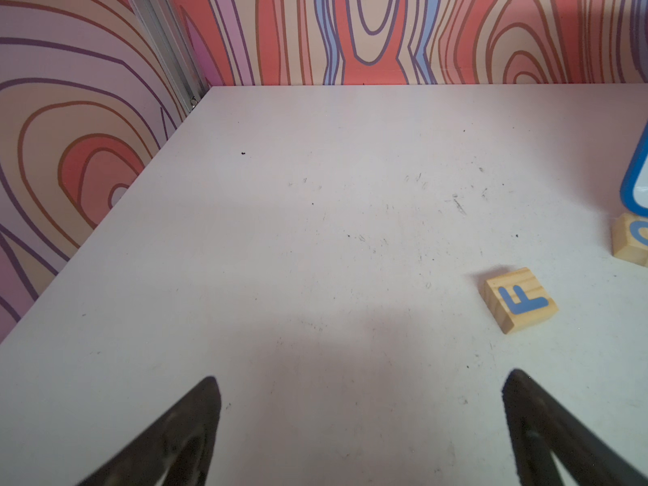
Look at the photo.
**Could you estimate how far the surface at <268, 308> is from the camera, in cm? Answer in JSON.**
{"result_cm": 18.4}

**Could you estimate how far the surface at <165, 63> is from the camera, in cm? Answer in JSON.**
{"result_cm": 38.6}

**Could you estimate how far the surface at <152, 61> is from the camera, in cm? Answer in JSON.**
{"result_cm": 37.0}

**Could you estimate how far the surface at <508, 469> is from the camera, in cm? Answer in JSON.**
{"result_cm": 11.9}

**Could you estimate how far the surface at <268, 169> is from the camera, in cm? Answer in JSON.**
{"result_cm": 27.0}

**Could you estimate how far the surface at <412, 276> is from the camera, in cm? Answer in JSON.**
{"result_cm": 18.2}

